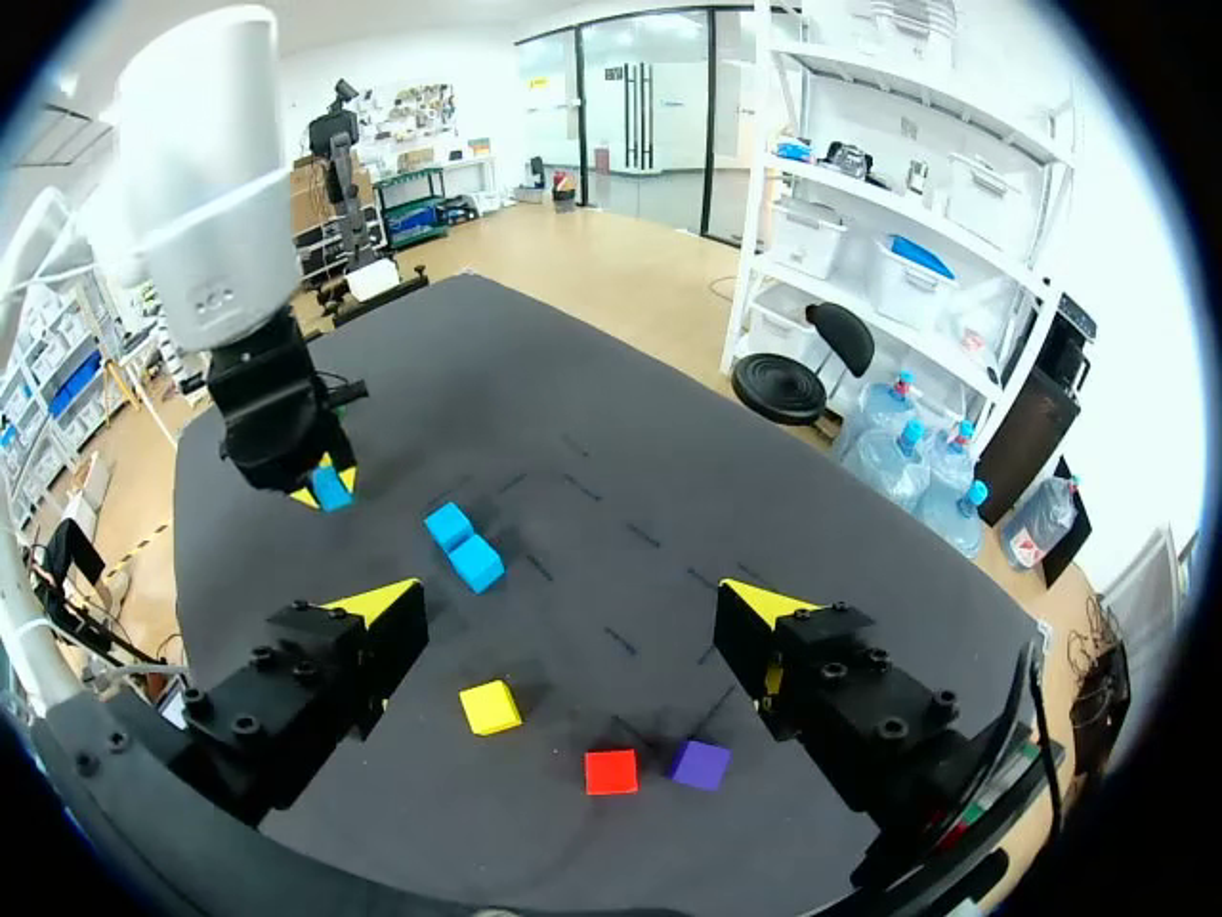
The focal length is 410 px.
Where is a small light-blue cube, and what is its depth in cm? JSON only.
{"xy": [472, 558], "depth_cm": 29.5}
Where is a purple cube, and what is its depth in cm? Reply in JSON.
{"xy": [701, 763], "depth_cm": 18.4}
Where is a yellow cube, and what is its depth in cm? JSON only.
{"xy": [489, 707], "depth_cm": 21.5}
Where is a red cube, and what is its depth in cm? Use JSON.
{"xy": [608, 768], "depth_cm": 18.6}
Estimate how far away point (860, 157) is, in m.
0.875
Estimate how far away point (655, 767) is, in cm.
20.6
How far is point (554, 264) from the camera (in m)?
2.605
